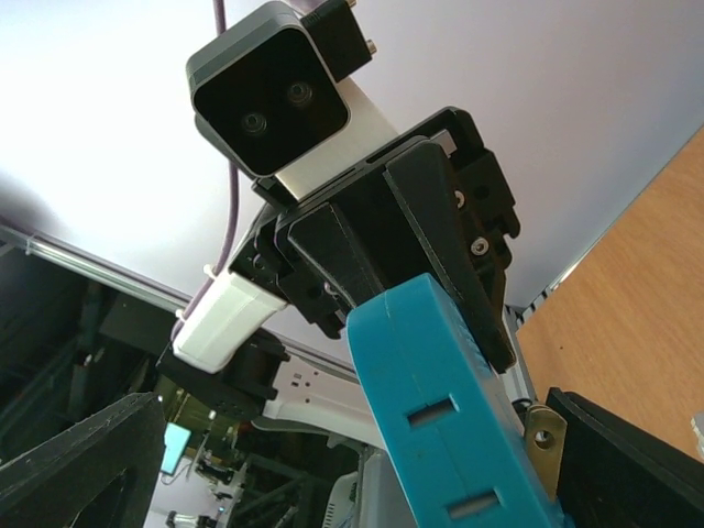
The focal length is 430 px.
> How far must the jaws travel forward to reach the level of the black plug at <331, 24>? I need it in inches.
3in
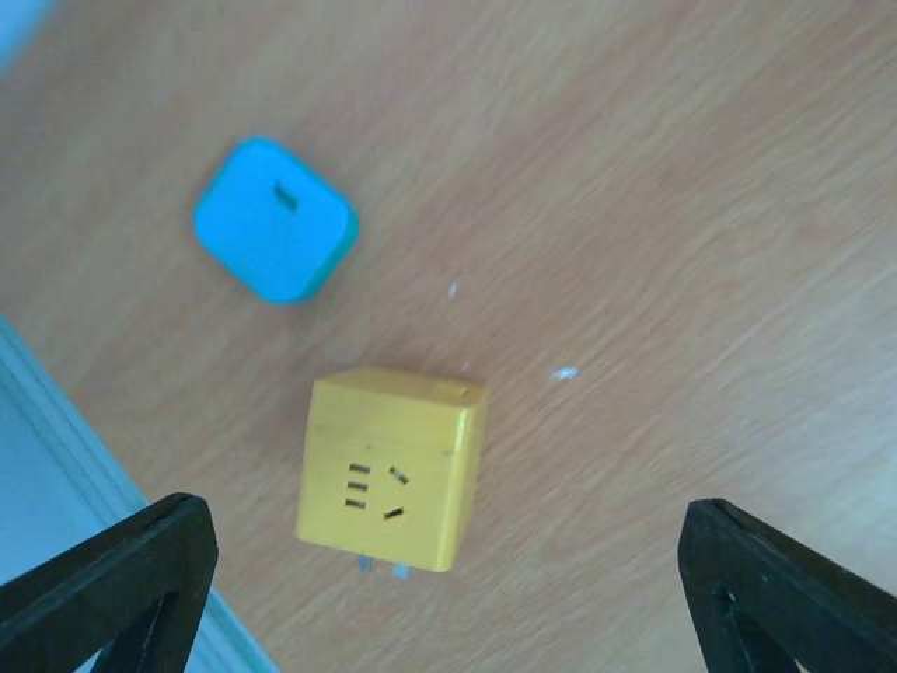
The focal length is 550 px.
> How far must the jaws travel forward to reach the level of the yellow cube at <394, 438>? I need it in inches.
3in
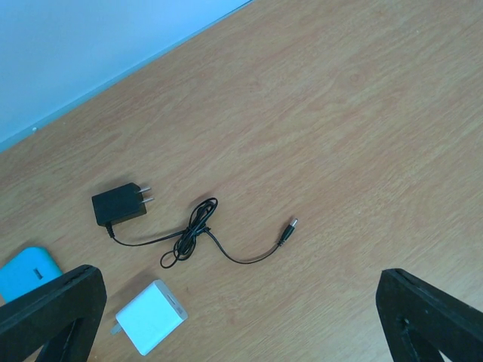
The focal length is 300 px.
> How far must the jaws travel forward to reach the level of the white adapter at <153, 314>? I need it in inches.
5in
